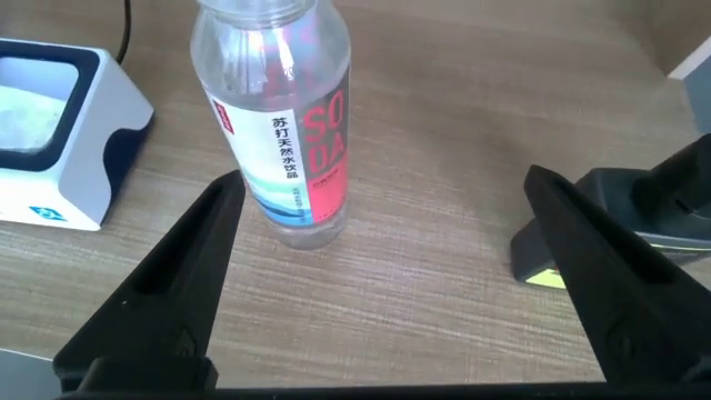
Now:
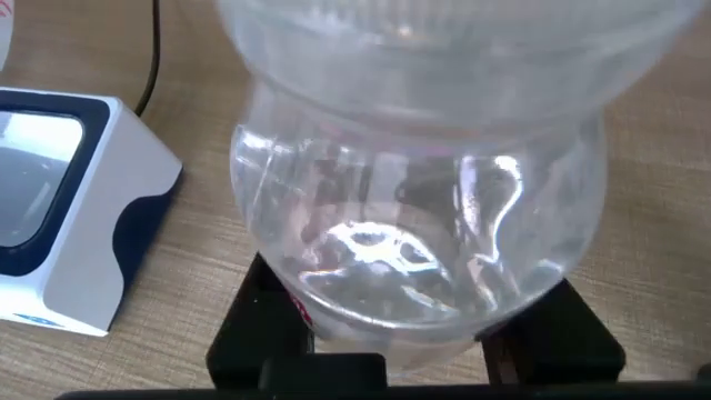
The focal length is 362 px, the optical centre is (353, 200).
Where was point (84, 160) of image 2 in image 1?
[82, 94]
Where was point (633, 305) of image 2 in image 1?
[479, 203]
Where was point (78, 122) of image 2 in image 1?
[74, 67]
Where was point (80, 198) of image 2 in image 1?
[81, 120]
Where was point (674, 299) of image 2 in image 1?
[506, 199]
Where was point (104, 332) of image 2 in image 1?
[98, 227]
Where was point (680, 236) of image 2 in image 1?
[516, 160]
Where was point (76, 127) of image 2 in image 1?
[73, 70]
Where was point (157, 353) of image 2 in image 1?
[138, 243]
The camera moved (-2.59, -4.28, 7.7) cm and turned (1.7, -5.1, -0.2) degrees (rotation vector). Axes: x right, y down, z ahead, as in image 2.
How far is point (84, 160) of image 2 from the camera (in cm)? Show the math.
Match in image 1: (82, 94)
Lens distortion: small
Corrected for the turn = (82, 94) rotated by (-1.7, 5.1, 0.2) degrees = (131, 111)
Parallax in y = 111 - 160 = -49 px
Pixels from centre = 111 - 200 = -89 px
Depth = (focal length × move down - pixels from centre × move ahead) / parallax = (362 × (-4.28) - (-89) × 7.7) / (-49) = (-1549.36 - (-685.3)) / (-49) = -864.06 / (-49) = 17.6 cm
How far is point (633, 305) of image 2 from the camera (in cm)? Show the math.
Match in image 1: (479, 203)
Lens distortion: small
Corrected for the turn = (479, 203) rotated by (-1.7, 5.1, 0.2) degrees = (516, 215)
Parallax in x = 516 - 633 = -117 px
Pixels from centre = 516 - 353 = 163 px
Depth = (focal length × move right - pixels from centre × move ahead) / parallax = (362 × (-2.59) - 163 × 7.7) / (-117) = (-937.58 - 1255.1) / (-117) = -2192.68 / (-117) = 18.7 cm
